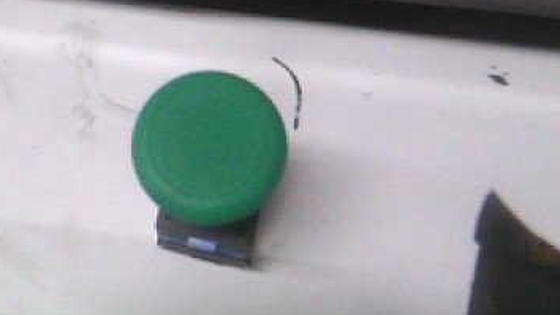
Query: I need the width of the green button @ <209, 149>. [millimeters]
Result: 38 mm
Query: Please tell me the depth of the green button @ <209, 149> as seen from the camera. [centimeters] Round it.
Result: 19 cm
